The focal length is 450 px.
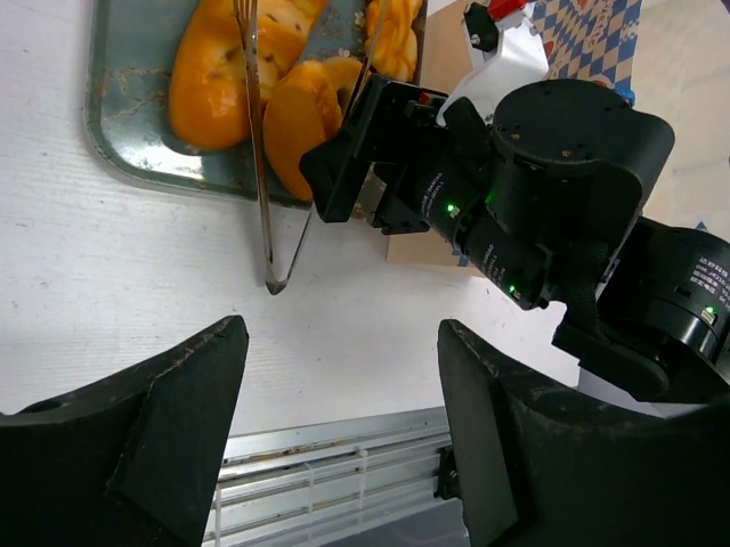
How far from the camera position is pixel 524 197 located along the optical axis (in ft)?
0.65

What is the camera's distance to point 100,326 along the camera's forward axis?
34.6 centimetres

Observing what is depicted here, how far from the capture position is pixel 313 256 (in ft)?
1.48

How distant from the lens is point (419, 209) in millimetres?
292

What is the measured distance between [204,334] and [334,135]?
0.21 meters

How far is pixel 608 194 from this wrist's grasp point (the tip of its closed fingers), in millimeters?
125

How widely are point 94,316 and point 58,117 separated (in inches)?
5.80

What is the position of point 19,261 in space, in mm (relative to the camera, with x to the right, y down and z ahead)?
(-238, -12, 313)

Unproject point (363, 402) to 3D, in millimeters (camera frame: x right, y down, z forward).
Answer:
(8, 141, 503)

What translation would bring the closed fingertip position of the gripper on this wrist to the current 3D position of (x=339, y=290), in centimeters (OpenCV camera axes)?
(-1.3, -0.4, 32.3)

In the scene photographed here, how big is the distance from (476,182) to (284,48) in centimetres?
20.4

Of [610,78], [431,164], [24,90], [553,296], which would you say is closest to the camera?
[553,296]

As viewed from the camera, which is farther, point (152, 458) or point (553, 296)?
point (553, 296)

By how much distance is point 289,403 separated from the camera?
44.9 cm

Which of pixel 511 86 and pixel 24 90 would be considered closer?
pixel 511 86

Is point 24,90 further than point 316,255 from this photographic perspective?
No

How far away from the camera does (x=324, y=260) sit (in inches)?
18.08

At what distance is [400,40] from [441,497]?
1.822 ft

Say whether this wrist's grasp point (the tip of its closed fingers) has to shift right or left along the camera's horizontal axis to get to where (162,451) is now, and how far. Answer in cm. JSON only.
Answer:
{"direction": "left", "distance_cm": 3.3}

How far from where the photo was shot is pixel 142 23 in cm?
34.1

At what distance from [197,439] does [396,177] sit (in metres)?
0.22

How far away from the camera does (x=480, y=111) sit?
27.0 centimetres

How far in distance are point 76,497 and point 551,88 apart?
0.709 ft

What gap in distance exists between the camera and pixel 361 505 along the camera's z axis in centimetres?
51.4

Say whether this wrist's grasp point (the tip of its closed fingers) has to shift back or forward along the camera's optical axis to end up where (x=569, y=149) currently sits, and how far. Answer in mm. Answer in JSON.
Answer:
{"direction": "forward", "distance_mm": 28}

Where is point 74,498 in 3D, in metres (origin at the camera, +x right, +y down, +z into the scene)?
(-0.040, 0.032, 0.063)

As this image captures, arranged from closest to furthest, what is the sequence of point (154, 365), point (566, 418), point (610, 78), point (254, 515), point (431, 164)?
point (566, 418) < point (154, 365) < point (431, 164) < point (610, 78) < point (254, 515)
